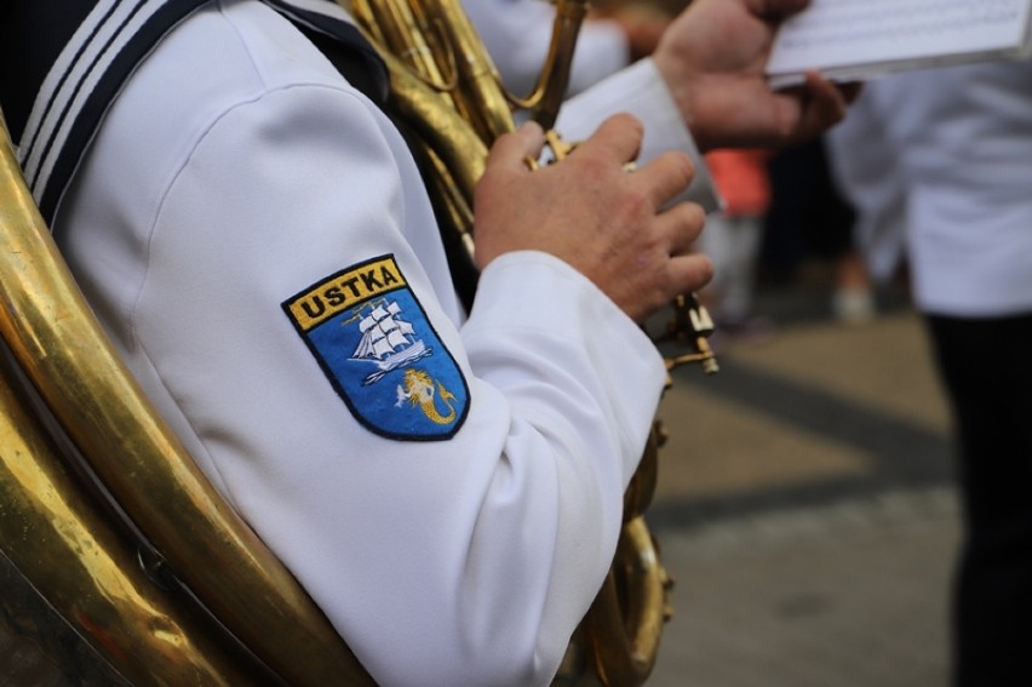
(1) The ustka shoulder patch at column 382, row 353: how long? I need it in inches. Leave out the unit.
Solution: 3.7
